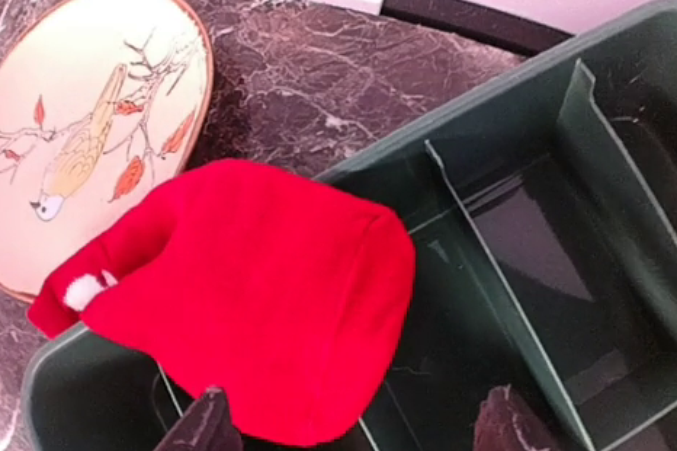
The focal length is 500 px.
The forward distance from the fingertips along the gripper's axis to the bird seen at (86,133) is 0.199 metres.
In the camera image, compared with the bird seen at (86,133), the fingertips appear lower.
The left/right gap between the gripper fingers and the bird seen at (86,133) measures 0.162 metres left.
